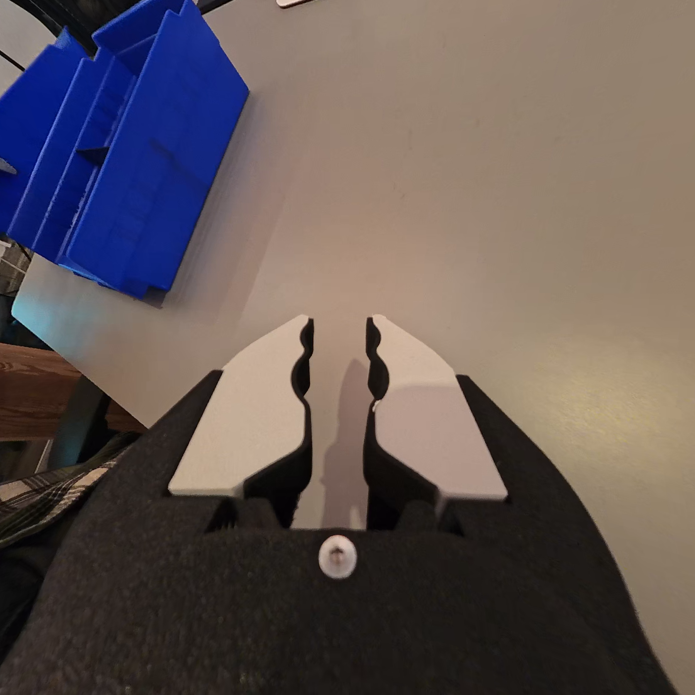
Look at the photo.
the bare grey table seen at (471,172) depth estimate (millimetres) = 217
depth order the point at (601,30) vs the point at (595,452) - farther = point at (601,30)
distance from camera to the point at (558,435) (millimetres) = 164
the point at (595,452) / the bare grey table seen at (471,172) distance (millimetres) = 187
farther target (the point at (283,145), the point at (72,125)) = point at (72,125)
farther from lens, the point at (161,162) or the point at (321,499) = point at (161,162)
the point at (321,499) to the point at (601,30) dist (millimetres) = 353
